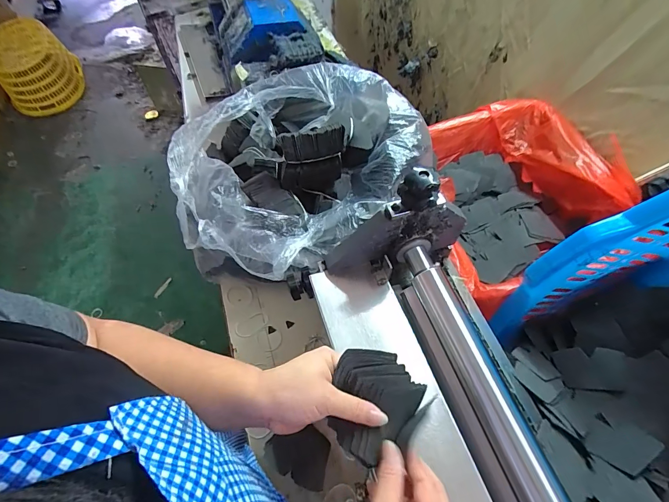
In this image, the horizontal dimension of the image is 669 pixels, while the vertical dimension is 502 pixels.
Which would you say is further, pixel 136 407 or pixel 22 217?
pixel 22 217

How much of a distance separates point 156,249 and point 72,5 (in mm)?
1685

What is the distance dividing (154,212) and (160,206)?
0.043 meters

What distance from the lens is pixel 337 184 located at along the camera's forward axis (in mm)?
576

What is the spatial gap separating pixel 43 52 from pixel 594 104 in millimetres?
2221

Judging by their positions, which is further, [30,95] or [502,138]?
[30,95]

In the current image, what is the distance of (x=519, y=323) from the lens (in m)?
0.537

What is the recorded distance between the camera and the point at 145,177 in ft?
5.361

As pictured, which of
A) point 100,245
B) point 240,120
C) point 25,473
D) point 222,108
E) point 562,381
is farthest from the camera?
point 100,245

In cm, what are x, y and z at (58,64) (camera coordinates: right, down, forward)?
(-137.2, -92.5, 164.2)

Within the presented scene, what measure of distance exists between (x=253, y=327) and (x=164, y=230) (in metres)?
1.088

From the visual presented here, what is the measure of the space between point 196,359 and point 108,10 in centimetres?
239.6

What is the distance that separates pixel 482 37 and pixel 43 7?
95.37 inches

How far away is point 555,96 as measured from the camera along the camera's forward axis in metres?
0.656

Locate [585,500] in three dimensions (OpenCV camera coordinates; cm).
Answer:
(26.1, 26.0, 37.1)

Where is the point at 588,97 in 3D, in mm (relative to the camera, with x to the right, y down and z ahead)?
(434, -264, 606)

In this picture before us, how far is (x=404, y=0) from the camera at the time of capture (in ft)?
3.209

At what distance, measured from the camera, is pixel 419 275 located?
43.2 centimetres

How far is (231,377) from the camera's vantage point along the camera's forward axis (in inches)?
12.52

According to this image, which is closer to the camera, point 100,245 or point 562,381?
point 562,381

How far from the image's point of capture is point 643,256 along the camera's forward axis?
0.481 metres

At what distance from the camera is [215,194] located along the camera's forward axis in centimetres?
55.6

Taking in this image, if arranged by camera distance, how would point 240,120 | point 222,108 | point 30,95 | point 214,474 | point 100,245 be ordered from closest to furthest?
point 214,474 < point 222,108 < point 240,120 < point 100,245 < point 30,95
